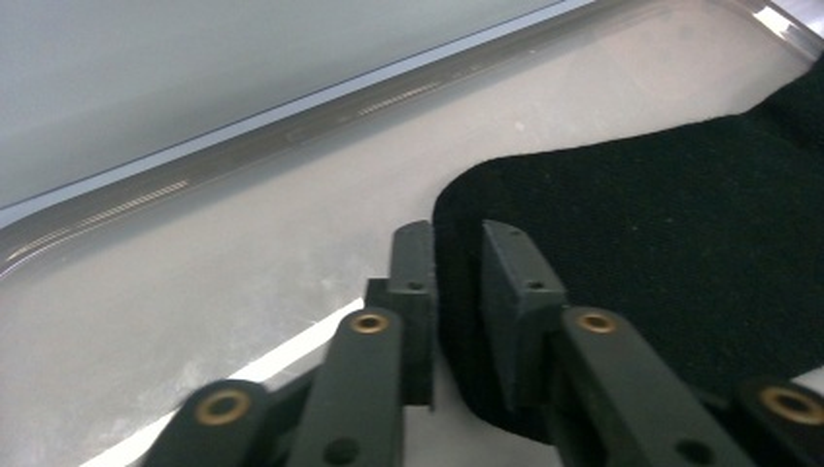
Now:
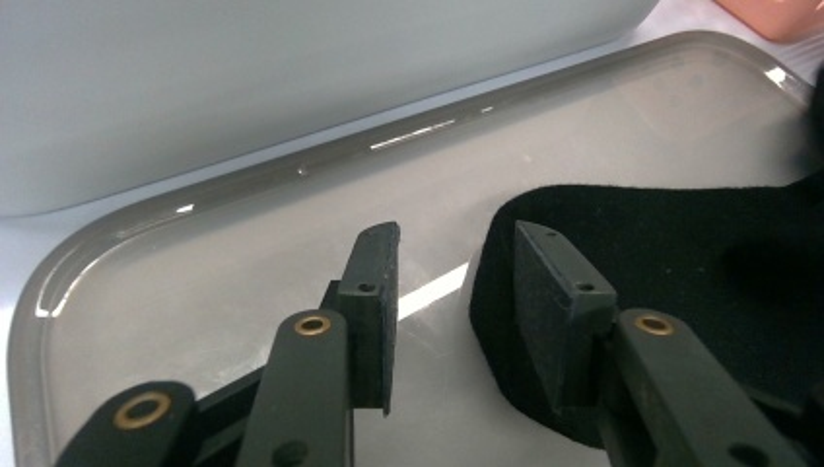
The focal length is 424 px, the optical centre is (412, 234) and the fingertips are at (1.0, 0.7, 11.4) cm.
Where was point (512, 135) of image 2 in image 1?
[496, 96]
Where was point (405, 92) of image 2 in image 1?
[393, 50]
